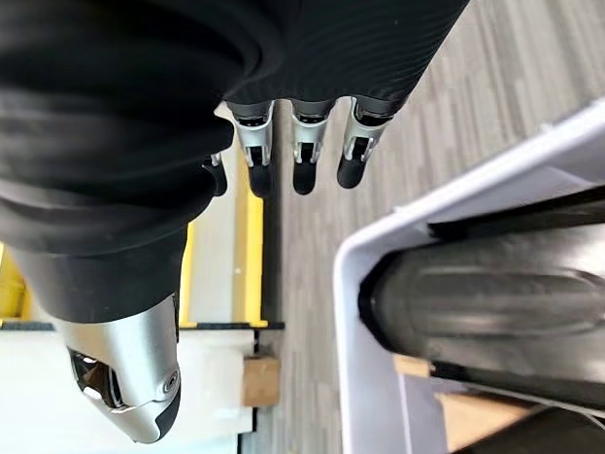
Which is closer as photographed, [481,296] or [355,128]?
[355,128]

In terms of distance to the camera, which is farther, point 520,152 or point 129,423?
point 520,152

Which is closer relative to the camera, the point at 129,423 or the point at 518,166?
the point at 129,423

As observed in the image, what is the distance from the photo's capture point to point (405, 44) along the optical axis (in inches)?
2.85

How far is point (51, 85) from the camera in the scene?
0.043m

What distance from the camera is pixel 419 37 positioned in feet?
0.235

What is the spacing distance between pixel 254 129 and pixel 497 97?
0.739m

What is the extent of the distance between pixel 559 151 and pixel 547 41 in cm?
58.7

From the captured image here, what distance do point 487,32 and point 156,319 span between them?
2.991 ft

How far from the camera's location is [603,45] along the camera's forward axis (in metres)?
0.530

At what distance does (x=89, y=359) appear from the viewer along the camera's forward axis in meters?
0.068

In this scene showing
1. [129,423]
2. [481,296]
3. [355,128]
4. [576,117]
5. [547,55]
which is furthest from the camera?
[547,55]

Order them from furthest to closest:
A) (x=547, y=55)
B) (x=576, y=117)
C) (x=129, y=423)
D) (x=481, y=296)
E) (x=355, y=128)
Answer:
(x=547, y=55), (x=481, y=296), (x=576, y=117), (x=355, y=128), (x=129, y=423)

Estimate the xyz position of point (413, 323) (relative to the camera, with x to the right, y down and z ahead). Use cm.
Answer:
(12.4, 10.9, 34.6)

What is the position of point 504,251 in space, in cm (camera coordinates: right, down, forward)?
(17.5, 2.2, 27.4)

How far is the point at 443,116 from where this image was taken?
31.71 inches

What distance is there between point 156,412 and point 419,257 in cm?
32.3

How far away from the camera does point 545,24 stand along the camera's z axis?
0.618 metres

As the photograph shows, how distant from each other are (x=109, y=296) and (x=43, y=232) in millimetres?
16

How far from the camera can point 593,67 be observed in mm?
544

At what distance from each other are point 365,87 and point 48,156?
0.071 m

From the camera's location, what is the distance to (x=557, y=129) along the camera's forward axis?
20.5cm

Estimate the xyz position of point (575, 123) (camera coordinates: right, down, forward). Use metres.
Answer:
(0.167, -0.063, 0.197)
